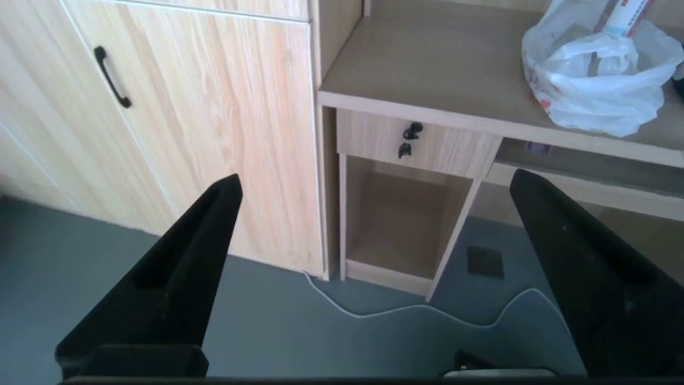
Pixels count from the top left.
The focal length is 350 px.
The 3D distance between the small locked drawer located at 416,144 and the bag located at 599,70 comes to 26.8 centimetres.
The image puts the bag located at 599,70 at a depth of 47.2 centimetres.
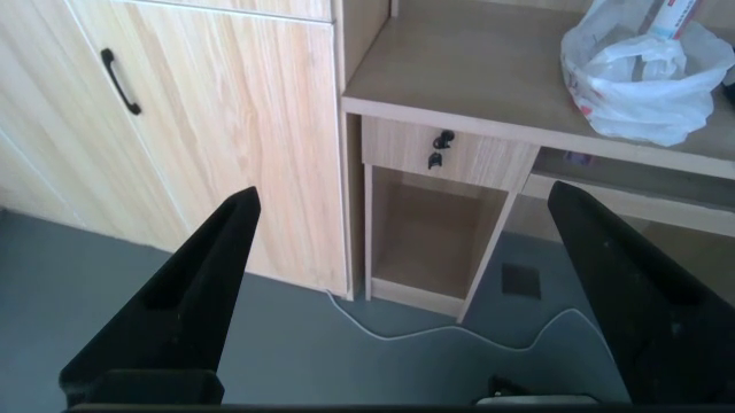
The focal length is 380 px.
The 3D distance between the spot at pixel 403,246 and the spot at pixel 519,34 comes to 55.4 centimetres.
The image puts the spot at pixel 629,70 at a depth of 46.4 centimetres.
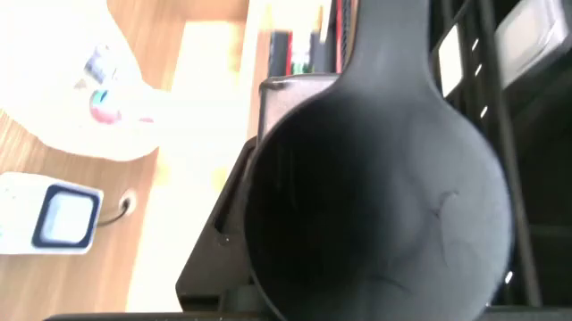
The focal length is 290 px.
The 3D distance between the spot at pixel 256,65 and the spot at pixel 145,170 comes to 33.0 centimetres.
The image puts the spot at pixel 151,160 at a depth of 63.4 centimetres.
